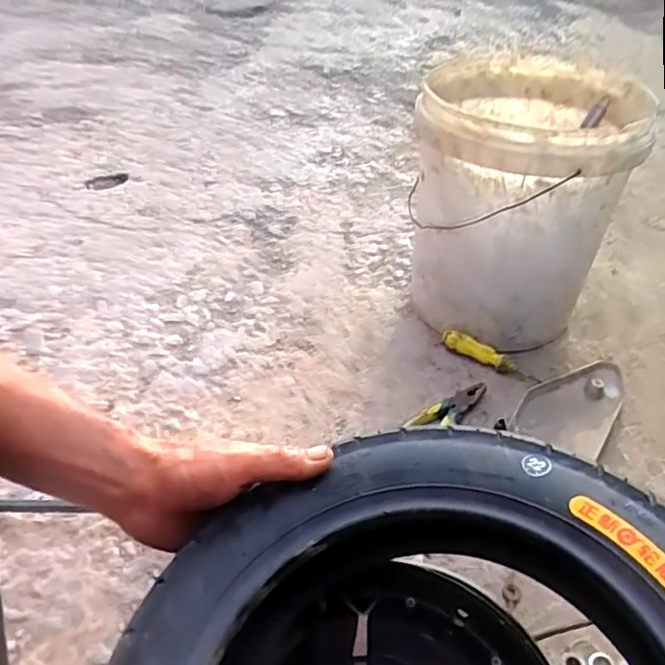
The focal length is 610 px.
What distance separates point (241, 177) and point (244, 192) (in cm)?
7.9

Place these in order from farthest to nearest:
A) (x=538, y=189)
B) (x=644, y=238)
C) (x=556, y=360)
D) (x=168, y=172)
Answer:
(x=168, y=172), (x=644, y=238), (x=556, y=360), (x=538, y=189)

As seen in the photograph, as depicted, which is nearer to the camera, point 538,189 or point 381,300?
point 538,189

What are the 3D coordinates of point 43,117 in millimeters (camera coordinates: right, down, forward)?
(-822, -611, 1723)

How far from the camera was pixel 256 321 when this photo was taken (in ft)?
3.302

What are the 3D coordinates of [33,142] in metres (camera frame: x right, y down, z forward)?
(-0.790, -0.503, 1.606)

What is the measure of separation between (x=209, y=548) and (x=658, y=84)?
2430mm

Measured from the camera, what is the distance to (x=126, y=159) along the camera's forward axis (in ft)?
5.005

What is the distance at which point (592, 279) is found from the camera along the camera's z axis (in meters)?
1.111

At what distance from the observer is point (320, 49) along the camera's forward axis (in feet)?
7.524

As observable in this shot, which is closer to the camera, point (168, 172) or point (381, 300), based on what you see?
point (381, 300)

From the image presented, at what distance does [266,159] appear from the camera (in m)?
1.514

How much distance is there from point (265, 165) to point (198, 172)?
0.548ft

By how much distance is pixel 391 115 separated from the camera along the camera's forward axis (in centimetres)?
180.5

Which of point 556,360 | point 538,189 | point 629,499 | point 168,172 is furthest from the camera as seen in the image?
point 168,172

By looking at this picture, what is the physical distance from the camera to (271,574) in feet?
1.228

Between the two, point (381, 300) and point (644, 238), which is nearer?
point (381, 300)

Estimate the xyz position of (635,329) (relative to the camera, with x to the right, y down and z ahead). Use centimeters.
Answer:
(51.8, -0.5, 102.9)

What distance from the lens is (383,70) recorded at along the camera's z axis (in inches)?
82.71

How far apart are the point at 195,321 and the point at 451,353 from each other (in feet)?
1.389

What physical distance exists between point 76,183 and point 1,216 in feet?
0.599

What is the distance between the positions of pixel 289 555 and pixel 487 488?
0.427 ft

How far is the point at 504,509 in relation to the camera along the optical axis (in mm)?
367
